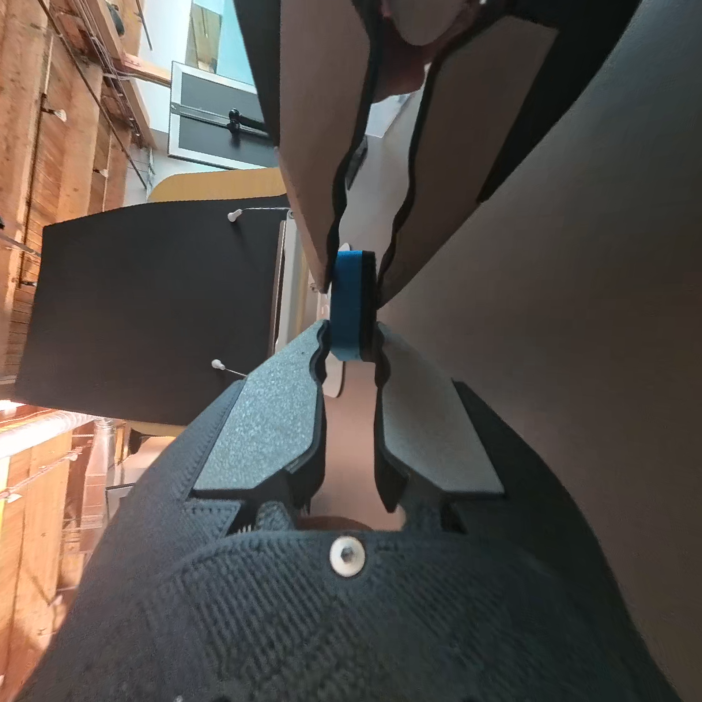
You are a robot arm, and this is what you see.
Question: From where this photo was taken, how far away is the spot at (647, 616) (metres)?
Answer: 0.097 m.

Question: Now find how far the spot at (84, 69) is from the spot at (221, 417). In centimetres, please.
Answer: Just about 684.1 cm.

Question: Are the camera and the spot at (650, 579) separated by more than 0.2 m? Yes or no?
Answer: no

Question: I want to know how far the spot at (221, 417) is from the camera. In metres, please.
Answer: 0.081 m.

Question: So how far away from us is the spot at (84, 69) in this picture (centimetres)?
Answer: Looks like 417.3 cm.

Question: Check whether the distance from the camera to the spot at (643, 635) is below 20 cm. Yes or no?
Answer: yes

